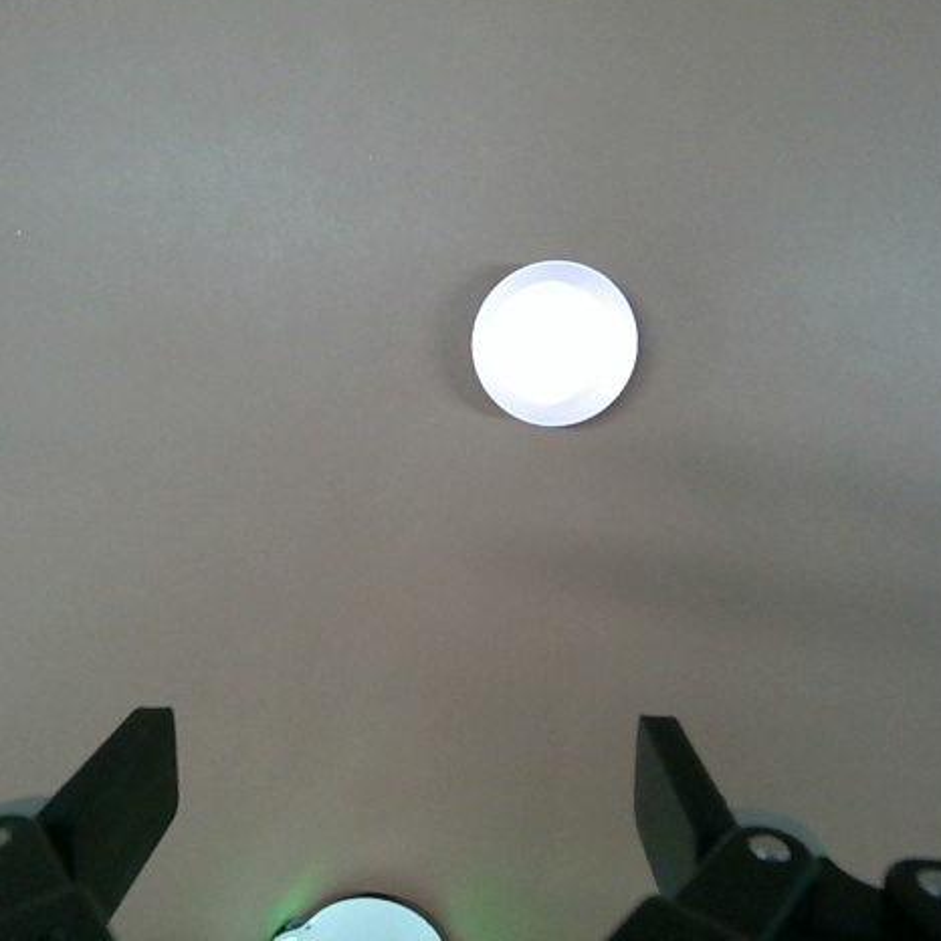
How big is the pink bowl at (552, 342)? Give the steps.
Physical span ≈ 12.5 cm
Edges: (471, 344), (639, 344)
Apparent span = 639 - 471 = 168 px
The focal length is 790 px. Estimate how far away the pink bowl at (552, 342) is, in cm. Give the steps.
Distance from the camera = focal length × physical span / apparent span = 790 × 12.5 / 168 = 58.8 cm
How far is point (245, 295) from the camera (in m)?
0.622
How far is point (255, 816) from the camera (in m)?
0.697
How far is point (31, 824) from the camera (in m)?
0.111
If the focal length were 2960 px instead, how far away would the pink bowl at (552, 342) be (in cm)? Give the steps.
Distance from the camera = focal length × physical span / apparent span = 2960 × 12.5 / 168 = 220.2 cm
